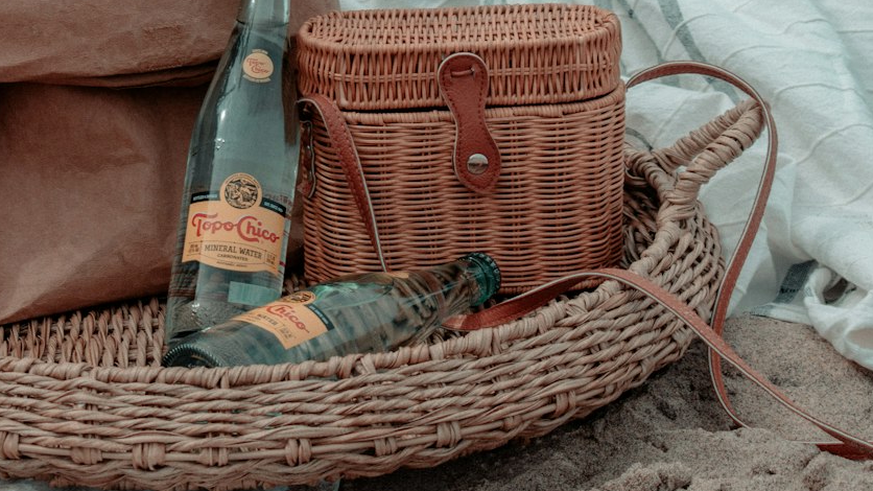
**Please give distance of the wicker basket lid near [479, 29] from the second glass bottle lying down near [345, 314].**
~19 cm.

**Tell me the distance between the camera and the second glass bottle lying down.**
~121 cm.

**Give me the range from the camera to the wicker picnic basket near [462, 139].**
~126 cm.

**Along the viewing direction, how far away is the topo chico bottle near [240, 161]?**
~125 cm.

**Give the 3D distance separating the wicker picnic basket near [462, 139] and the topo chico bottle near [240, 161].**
~13 cm.

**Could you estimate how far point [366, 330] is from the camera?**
~121 cm.

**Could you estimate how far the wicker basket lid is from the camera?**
~128 cm.

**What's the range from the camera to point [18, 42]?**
~122 cm.

